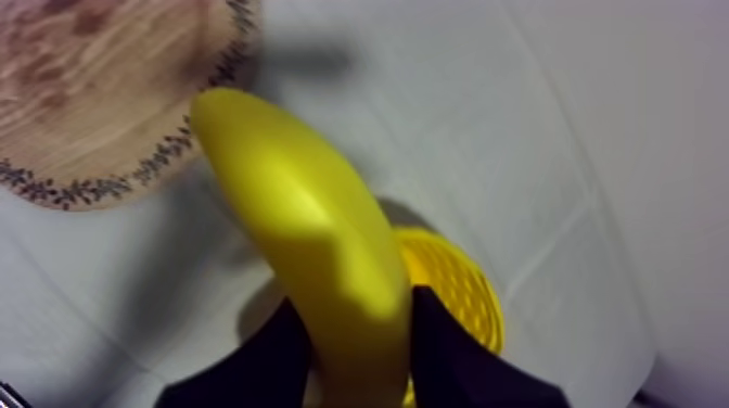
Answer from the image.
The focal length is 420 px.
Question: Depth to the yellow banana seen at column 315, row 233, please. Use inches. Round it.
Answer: Approximately 4 in

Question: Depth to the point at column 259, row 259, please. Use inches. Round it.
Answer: Approximately 14 in

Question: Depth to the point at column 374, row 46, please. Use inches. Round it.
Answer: Approximately 15 in

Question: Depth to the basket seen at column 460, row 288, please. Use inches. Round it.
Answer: Approximately 15 in

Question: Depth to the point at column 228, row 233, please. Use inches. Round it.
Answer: Approximately 14 in

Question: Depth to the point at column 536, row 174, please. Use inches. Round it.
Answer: Approximately 18 in

